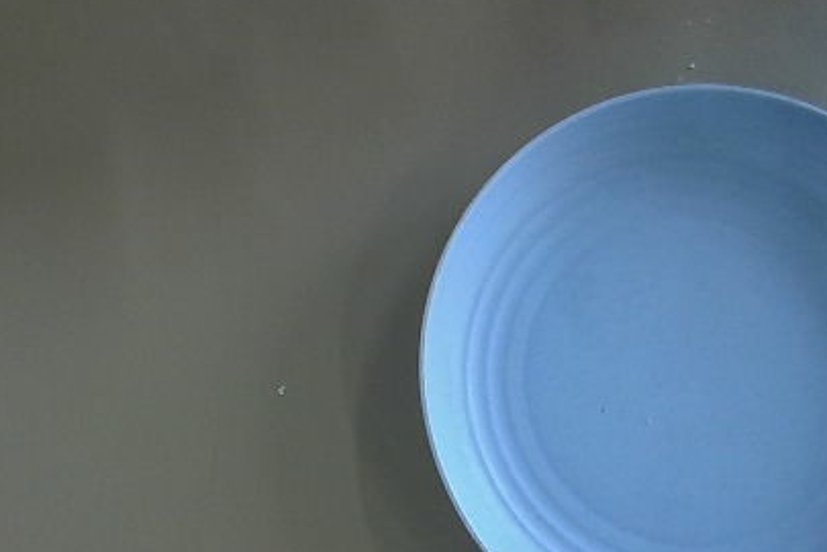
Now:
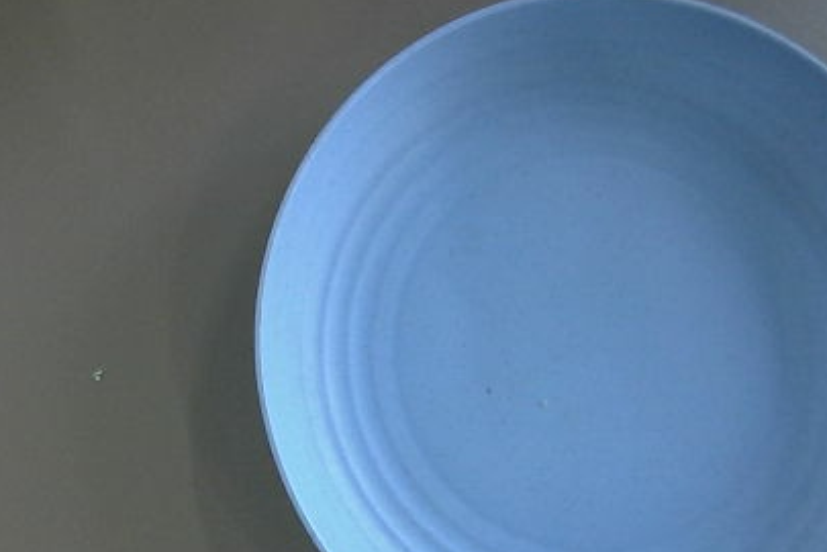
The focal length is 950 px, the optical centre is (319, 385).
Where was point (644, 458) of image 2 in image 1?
[731, 469]
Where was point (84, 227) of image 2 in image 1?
[274, 270]
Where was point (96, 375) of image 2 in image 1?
[282, 388]
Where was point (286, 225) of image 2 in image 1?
[444, 272]
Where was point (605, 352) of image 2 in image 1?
[700, 380]
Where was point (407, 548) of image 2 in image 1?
[535, 536]
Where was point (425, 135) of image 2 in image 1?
[553, 200]
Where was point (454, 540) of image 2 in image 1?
[573, 531]
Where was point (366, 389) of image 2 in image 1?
[502, 405]
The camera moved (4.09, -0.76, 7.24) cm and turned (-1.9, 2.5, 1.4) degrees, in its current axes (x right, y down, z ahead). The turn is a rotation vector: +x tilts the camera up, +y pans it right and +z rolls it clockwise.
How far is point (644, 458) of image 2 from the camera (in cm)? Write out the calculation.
Same point in image 1: (731, 469)
Lens distortion: small
Corrected for the turn = (731, 469) rotated by (1.9, -2.5, -1.4) degrees = (683, 427)
Shift in x = 683 - 644 = 39 px
Pixels from centre = 683 - 319 = 364 px
Depth = (focal length · move right - pixels from centre · move ahead) / shift = (950 · 4.09 - 364 · 7.24) / 39 = (3885.5 - 2635.36) / 39 = 1250.14 / 39 = 32.1 cm
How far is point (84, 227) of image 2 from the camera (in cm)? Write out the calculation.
Same point in image 1: (274, 270)
Lens distortion: small
Corrected for the turn = (274, 270) rotated by (1.9, -2.5, -1.4) degrees = (229, 239)
Shift in x = 229 - 84 = 145 px
Pixels from centre = 229 - 319 = -90 px
Depth = (focal length · move right - pixels from centre · move ahead) / shift = (950 · 4.09 - (-90) · 7.24) / 145 = (3885.5 - (-651.6)) / 145 = 4537.1 / 145 = 31.3 cm
